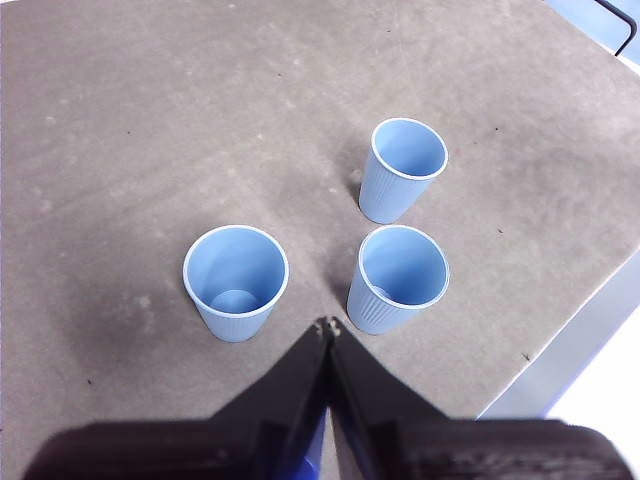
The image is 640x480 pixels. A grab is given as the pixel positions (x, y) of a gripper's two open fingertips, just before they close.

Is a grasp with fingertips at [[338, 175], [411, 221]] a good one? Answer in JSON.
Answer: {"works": false, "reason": "misses"}

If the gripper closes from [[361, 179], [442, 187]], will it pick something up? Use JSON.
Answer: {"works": true}

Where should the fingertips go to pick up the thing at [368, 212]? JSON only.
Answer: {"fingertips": [[364, 145], [439, 181]]}

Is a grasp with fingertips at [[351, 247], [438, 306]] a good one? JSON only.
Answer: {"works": true}

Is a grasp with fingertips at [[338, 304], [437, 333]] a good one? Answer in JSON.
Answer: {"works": false, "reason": "slips"}

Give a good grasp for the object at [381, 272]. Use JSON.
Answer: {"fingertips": [[356, 241], [441, 300]]}

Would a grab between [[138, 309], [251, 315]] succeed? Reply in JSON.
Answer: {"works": false, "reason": "finger_hits_object"}

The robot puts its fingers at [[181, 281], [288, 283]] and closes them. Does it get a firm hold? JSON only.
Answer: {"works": true}

